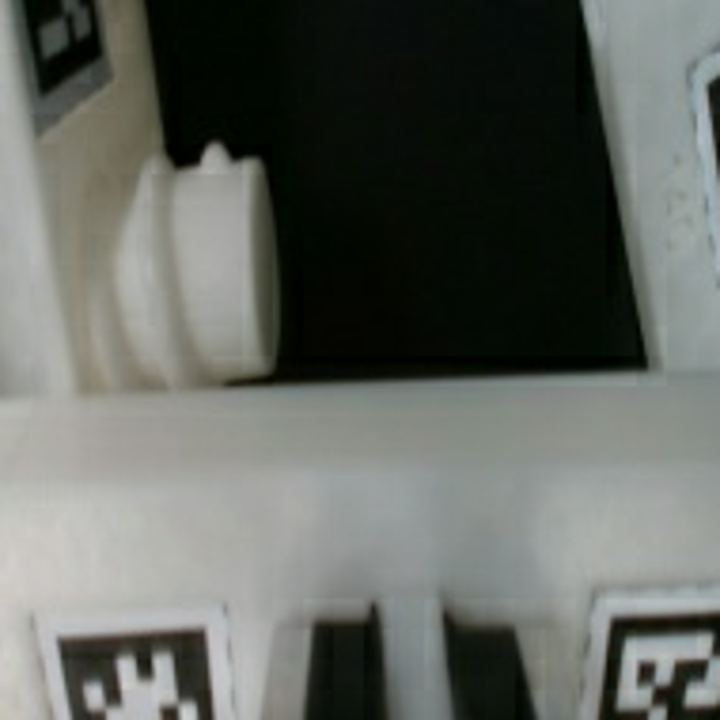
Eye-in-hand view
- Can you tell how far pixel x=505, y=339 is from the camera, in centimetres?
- 13.1 cm.
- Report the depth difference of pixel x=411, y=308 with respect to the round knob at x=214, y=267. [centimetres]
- 4.1 cm.
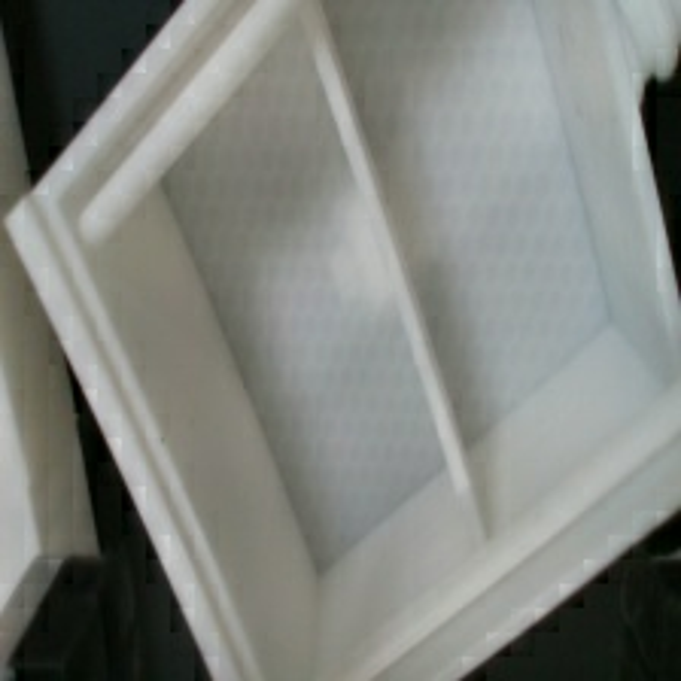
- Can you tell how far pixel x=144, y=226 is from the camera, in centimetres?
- 14.9 cm.
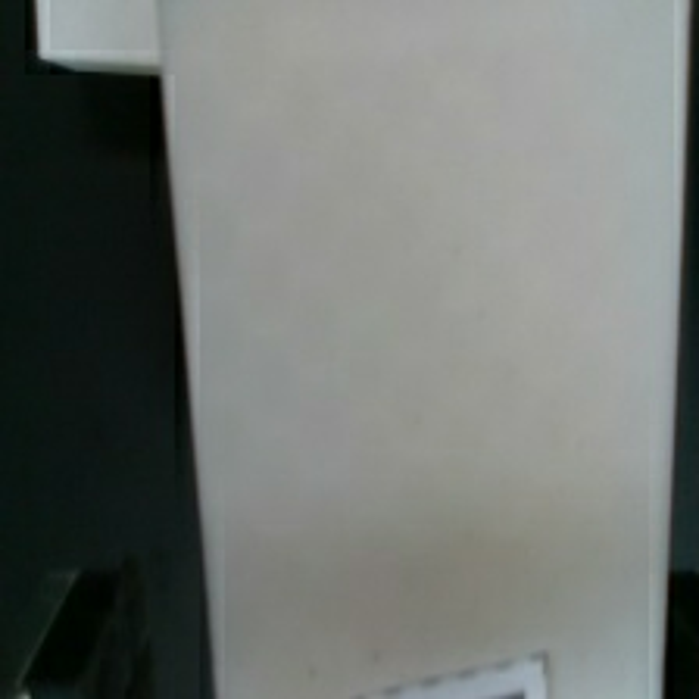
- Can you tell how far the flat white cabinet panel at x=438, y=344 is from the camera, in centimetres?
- 5.3 cm.
